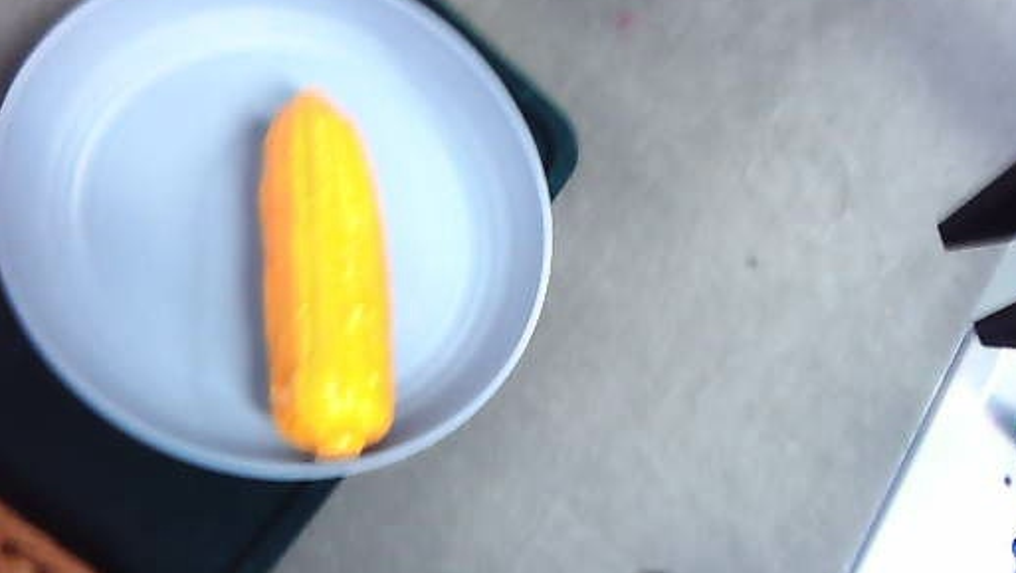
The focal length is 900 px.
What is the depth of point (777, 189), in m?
0.47
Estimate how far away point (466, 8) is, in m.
0.41
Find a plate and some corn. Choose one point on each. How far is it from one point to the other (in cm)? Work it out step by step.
Plate: at (119, 185), depth ≈ 34.1 cm
Corn: at (325, 274), depth ≈ 32.6 cm
Offset in the image plane ≈ 8.8 cm
Depth offset = 34.1 − 32.6 = 1.5 cm
Straight-line distance = √(offset in the image plane² + depth offset²) = √(8.8² + 1.5²) = 8.9 cm
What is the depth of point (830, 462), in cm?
45.1
